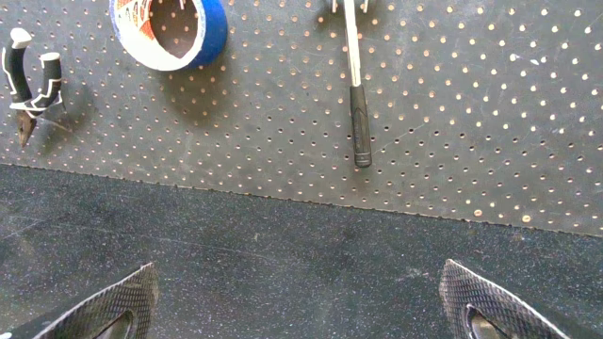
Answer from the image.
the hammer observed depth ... 12 inches.
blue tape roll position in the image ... column 170, row 30
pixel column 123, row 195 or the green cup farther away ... Not in this picture.
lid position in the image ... Lid not found.
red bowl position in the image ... Not in frame.
